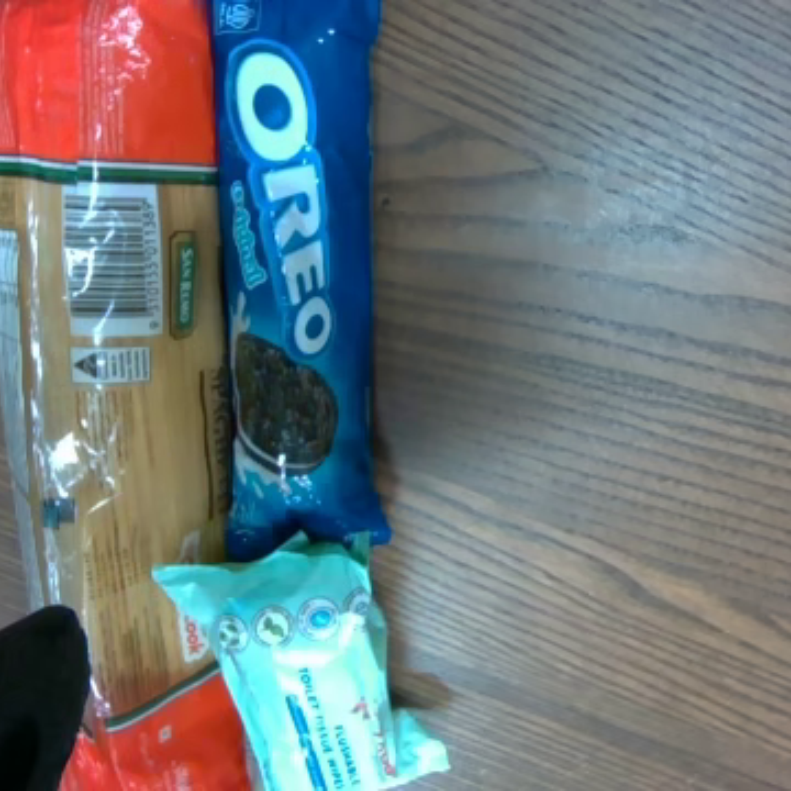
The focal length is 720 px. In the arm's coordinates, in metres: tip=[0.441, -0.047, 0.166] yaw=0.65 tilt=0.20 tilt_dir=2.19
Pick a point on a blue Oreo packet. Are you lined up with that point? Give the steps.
Blue Oreo packet: at (295, 45)
Where the gripper would land: (446, 369)
Gap right in the image ≈ -0.043 m
Gap up in the image ≈ 0.100 m
Image right, in the arm's axes = (cos(yaw), sin(yaw)) = (cos(0.65), sin(0.65)) = (0.796, 0.605)
Image up, in the arm's axes = (-sin(yaw), cos(yaw)) = (-0.605, 0.796)
Move = gap right × image right + gap up × image up = -0.043 × (0.796, 0.605) + 0.100 × (-0.605, 0.796) = (-0.095, 0.054) m
Target = tip + move = (0.441, -0.047) + (-0.095, 0.054) = (0.346, 0.007) m
Distance to move = √((-0.095)² + 0.054²) = 0.109 m
Lined up (within 0.02 m)? 0.109 ≥ 0.02, so no
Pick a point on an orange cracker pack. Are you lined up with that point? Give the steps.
Orange cracker pack: at (84, 69)
Where the gripper would land: (446, 369)
Gap right in the image ≈ -0.098 m
Gap up in the image ≈ 0.092 m
Image right, in the arm's axes = (cos(yaw), sin(yaw)) = (cos(0.65), sin(0.65)) = (0.796, 0.605)
Image up, in the arm's axes = (-sin(yaw), cos(yaw)) = (-0.605, 0.796)
Move = gap right × image right + gap up × image up = -0.098 × (0.796, 0.605) + 0.092 × (-0.605, 0.796) = (-0.134, 0.014) m
Target = tip + move = (0.441, -0.047) + (-0.134, 0.014) = (0.307, -0.033) m
Distance to move = √((-0.134)² + 0.014²) = 0.135 m
Lined up (within 0.02 m)? 0.135 ≥ 0.02, so no
